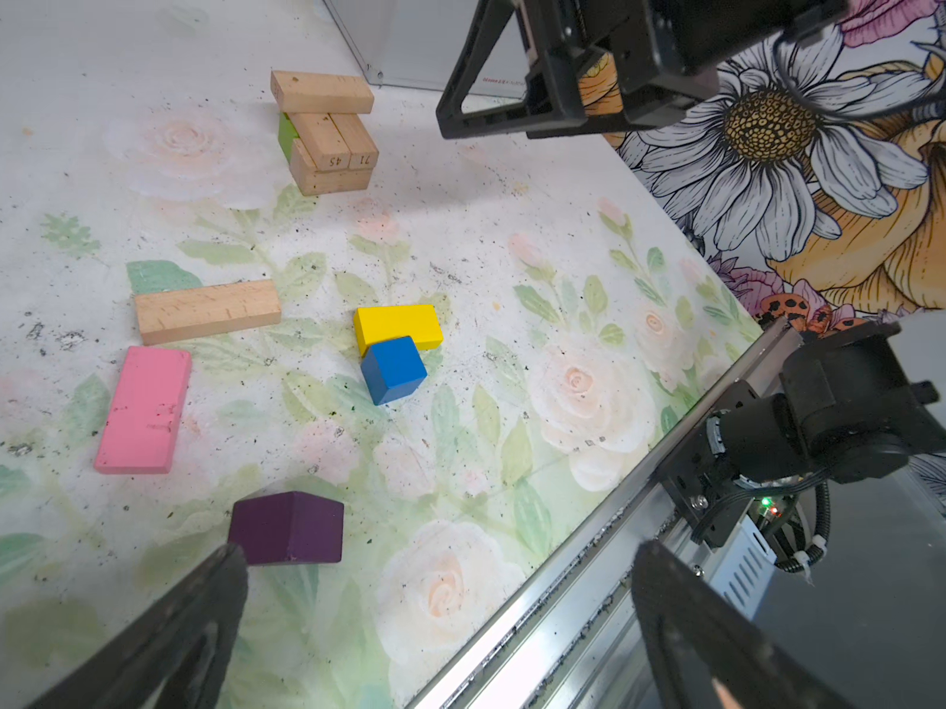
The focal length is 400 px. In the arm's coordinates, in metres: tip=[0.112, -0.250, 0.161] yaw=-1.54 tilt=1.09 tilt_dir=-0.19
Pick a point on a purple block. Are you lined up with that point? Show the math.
Purple block: at (288, 527)
Spot straight below the gripper: (326, 600)
Error right in the picture ≈ -0.027 m
Error up in the picture ≈ 0.027 m
Picture right, in the arm's axes = (cos(yaw), sin(yaw)) = (cos(-1.54), sin(-1.54)) = (0.031, -1.000)
Picture up, in the arm's axes = (-sin(yaw), cos(yaw)) = (1.000, 0.031)
Move = error right × picture right + error up × picture up = -0.027 × (0.031, -1.000) + 0.027 × (1.000, 0.031) = (0.026, 0.028) m
Goal = tip + move = (0.112, -0.250) + (0.026, 0.028) = (0.138, -0.222) m
Length of the move = √(0.026² + 0.028²) = 0.038 m
Lined up (within 0.02 m)? 0.038 ≥ 0.02, so no
